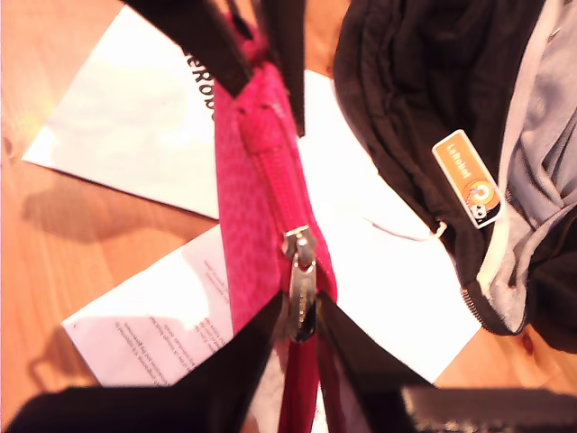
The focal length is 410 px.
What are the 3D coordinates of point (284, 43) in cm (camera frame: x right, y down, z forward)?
(-0.3, -4.6, 10.8)

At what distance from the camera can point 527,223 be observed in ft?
1.36

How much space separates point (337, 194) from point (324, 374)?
0.29m

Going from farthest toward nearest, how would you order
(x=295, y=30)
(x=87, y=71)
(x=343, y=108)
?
(x=343, y=108) → (x=87, y=71) → (x=295, y=30)

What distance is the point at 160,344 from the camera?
0.29 meters

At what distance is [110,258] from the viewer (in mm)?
312

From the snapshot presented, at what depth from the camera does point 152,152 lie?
36.0 centimetres

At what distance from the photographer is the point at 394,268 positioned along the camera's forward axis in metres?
0.37

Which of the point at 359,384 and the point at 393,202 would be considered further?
the point at 393,202

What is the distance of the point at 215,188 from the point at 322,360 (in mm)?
269

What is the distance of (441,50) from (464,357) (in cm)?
30.5

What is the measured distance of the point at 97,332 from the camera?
0.944 ft

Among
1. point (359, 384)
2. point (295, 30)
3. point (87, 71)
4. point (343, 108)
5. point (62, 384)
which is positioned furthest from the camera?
point (343, 108)

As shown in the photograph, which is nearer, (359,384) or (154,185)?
(359,384)

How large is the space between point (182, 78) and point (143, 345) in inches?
10.04

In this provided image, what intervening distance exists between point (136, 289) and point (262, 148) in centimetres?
24.4

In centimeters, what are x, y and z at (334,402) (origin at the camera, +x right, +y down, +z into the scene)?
(1.0, 4.3, 9.7)

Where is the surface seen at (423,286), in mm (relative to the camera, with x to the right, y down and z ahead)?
(117, 61, 371)

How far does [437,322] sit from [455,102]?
9.41 inches

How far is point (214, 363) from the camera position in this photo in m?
0.09

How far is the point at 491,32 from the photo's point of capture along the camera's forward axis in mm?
393

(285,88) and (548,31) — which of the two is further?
(548,31)

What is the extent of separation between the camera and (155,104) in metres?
0.38
